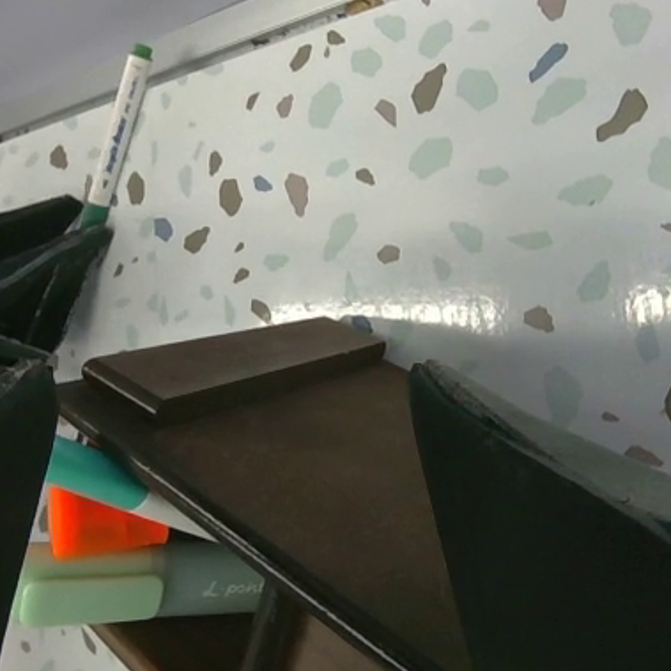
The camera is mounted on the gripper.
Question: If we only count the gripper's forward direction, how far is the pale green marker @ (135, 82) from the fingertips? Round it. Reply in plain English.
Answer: Around 10 inches forward.

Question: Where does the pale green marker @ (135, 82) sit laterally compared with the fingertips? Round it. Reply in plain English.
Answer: Close to 2 inches left.

